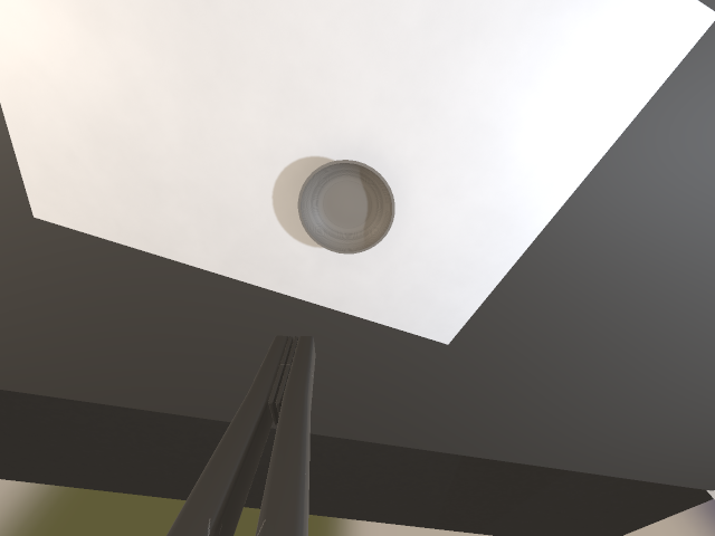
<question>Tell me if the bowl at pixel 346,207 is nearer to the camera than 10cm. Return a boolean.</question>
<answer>false</answer>
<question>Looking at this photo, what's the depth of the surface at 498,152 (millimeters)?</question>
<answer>Close to 275mm.</answer>
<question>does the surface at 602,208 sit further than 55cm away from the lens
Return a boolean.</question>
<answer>false</answer>
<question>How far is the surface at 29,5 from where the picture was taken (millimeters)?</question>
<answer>Somewhere near 225mm.</answer>
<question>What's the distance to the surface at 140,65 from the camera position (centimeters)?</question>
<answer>It's about 24.5cm away.</answer>
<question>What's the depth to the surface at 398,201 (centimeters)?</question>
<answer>That's 30.5cm.</answer>
